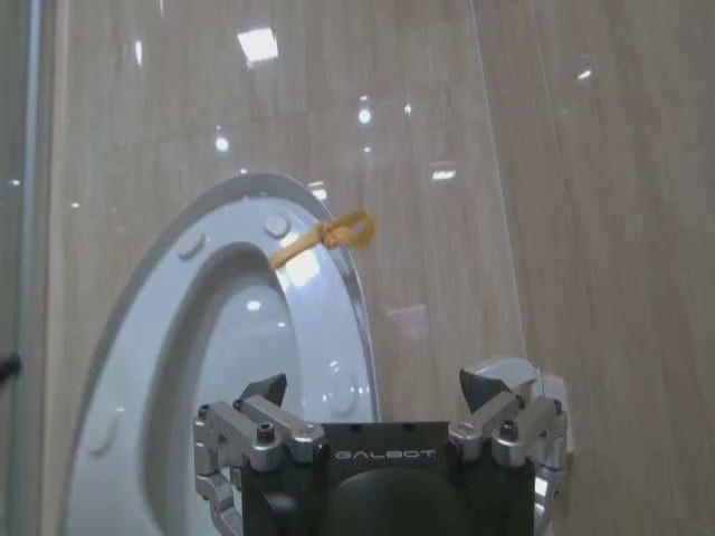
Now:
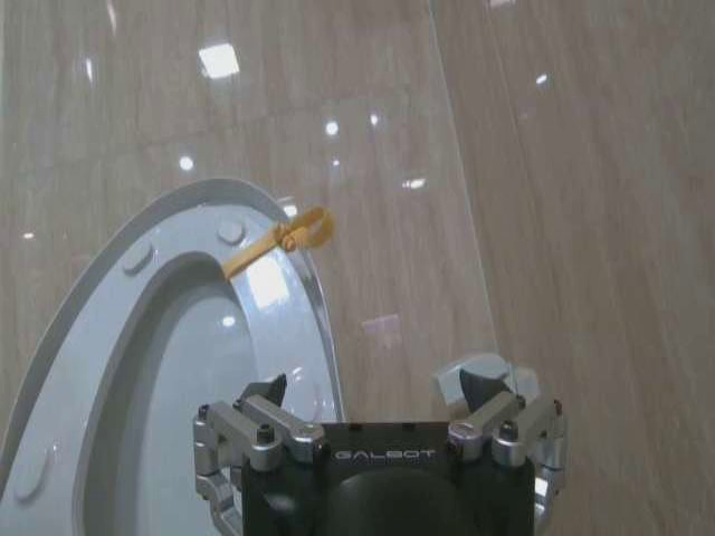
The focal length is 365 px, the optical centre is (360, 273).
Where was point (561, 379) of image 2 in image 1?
[590, 390]
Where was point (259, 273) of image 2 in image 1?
[302, 266]
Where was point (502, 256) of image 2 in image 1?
[535, 262]
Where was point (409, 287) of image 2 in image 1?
[440, 285]
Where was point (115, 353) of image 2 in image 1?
[170, 331]
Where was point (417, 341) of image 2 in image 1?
[446, 338]
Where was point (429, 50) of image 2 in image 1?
[470, 50]
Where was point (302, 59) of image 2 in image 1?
[343, 55]
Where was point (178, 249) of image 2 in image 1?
[227, 239]
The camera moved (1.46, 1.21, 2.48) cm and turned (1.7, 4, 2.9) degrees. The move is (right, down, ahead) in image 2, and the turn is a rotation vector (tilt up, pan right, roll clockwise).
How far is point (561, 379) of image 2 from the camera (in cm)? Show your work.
In image 1: (590, 390)
Lens distortion: small, but non-square pixels can throw off triangulation
Estimated depth ≈ 44.0 cm
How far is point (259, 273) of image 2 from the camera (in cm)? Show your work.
In image 1: (302, 266)
Lens distortion: small
Corrected for the turn = (302, 266) rotated by (-1.7, -4, -2.9) degrees = (276, 280)
Shift in x = 276 - 259 = 17 px
Pixels from centre = 276 - 360 = -84 px
Depth = (focal length * move right - pixels from centre * move ahead) / shift = (365 * 1.46 - (-84) * 2.48) / 17 = (532.9 - (-208.32)) / 17 = 741.22 / 17 = 43.6 cm
